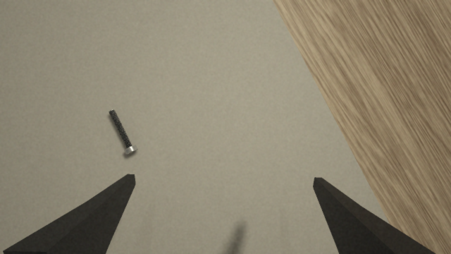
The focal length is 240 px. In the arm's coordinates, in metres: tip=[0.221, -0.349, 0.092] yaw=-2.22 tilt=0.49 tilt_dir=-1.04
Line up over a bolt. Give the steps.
Bolt: pixel (122, 132)
Going straight down, the gripper lands at: (208, 169)
Gap right in the image ≈ -0.068 m
Gap up in the image ≈ 0.029 m
Image right, in the arm's axes = (cos(yaw), sin(yaw)) = (cos(-2.22), sin(-2.22)) = (-0.605, -0.797)
Image up, in the arm's axes = (-sin(yaw), cos(yaw)) = (0.797, -0.605)
Move = gap right × image right + gap up × image up = -0.068 × (-0.605, -0.797) + 0.029 × (0.797, -0.605) = (0.064, 0.037) m
Goal = tip + move = (0.221, -0.349) + (0.064, 0.037) = (0.285, -0.312) m
Length of the move = √(0.064² + 0.037²) = 0.074 m
Lined up to begin with (within 0.02 m)? 0.074 ≥ 0.02, so no
